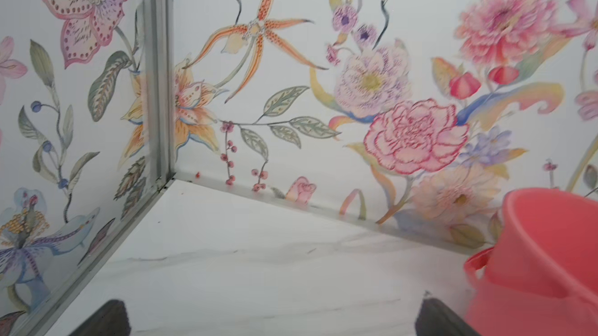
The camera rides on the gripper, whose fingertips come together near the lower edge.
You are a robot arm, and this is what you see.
The fingertips would draw level with the bucket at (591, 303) after a forward move of 9.2 cm.
With respect to the gripper tips, the lateral displacement of the bucket is 24.1 cm to the right.
